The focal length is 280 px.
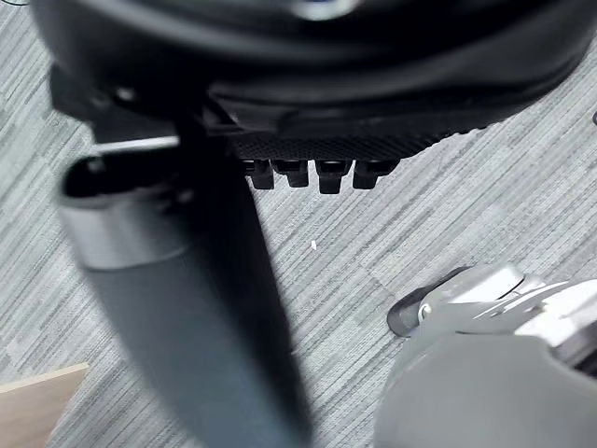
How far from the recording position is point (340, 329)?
0.587 metres

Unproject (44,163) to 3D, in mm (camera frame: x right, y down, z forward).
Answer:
(-733, -175, 788)

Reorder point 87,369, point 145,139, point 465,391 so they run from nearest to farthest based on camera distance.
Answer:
1. point 145,139
2. point 465,391
3. point 87,369

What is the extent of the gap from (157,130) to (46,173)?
3.364 ft

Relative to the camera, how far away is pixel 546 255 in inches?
19.93

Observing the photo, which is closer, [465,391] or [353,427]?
[465,391]

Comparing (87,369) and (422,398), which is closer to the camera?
(422,398)

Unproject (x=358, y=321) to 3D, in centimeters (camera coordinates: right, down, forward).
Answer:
(11.2, 19.6, 57.9)

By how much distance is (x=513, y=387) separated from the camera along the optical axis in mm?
108

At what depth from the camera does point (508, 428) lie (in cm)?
9.5

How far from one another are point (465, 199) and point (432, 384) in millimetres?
491

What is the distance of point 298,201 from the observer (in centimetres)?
63.2

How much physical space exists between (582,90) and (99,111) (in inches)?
29.84

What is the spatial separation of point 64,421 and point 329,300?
0.812 m

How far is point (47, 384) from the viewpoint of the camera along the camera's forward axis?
0.619 m

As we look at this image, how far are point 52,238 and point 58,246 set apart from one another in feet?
0.111

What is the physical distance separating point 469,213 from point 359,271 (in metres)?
0.238

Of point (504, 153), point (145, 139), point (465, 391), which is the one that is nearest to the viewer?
point (145, 139)

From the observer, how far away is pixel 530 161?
0.524m

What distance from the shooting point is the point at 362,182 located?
16.8 centimetres

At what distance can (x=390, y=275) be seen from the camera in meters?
0.570

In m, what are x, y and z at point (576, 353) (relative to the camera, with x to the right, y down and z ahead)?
(0.124, 0.058, 0.126)

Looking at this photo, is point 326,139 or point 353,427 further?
point 353,427
